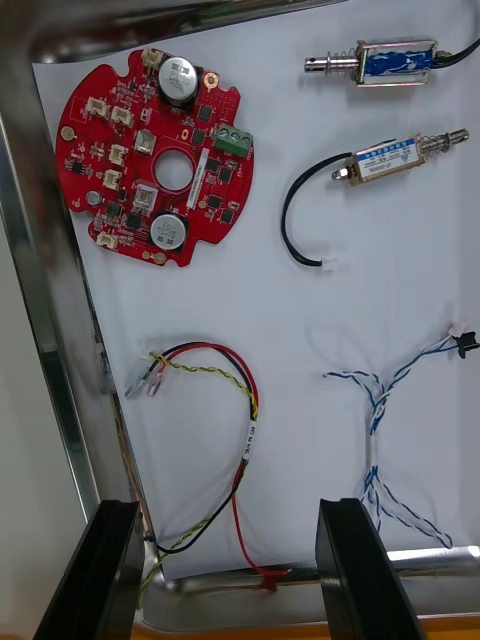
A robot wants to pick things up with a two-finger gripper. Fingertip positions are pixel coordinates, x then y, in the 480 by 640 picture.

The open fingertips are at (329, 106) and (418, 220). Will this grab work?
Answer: Yes

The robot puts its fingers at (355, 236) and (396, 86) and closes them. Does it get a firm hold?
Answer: No

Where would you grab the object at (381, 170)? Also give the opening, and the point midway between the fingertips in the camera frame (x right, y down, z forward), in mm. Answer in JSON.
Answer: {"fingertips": [[364, 124], [381, 202]], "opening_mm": 36, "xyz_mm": [66, -72, 183]}

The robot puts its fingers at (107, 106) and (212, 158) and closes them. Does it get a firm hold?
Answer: No

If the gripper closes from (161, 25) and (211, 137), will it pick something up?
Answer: Yes

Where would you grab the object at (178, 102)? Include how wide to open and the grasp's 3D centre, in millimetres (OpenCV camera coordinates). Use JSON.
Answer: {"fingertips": [[133, 95], [219, 80]], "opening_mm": 38, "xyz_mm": [-24, -101, 171]}

